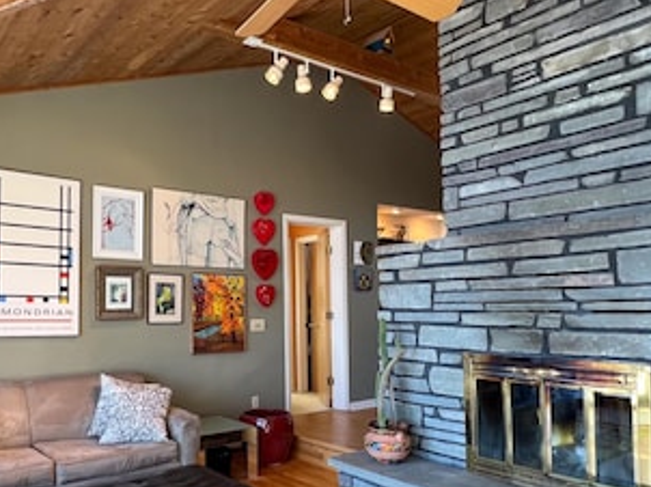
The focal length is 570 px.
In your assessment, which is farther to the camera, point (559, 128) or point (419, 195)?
point (419, 195)

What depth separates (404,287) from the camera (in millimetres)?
3662

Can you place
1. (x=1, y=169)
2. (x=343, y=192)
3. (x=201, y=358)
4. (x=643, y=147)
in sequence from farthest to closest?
(x=343, y=192) > (x=201, y=358) > (x=1, y=169) > (x=643, y=147)

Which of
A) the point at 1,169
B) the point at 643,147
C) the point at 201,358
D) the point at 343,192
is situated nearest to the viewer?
the point at 643,147

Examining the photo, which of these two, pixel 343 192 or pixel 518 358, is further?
pixel 343 192

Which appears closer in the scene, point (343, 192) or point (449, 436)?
point (449, 436)

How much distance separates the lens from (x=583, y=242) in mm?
2925

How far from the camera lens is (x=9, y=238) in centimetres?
383

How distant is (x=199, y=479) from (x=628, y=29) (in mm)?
3034

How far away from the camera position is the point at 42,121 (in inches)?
161

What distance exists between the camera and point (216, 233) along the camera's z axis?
5077 mm

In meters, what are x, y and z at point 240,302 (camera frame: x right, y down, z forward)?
(-0.82, 0.57, 5.22)

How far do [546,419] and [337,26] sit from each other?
3.59 meters

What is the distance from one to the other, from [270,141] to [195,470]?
338cm

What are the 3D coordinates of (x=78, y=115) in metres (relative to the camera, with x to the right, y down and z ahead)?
(-1.91, -0.97, 4.28)

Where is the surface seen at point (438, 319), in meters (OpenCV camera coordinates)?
(0.65, 0.47, 3.47)

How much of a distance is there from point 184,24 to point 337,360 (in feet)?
12.0

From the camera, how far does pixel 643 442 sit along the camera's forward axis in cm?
263

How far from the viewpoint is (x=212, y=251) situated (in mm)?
5032

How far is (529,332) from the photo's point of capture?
10.0 feet

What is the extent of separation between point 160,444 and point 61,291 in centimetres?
142

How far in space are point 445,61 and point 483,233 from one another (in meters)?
1.17

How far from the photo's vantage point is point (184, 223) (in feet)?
15.9
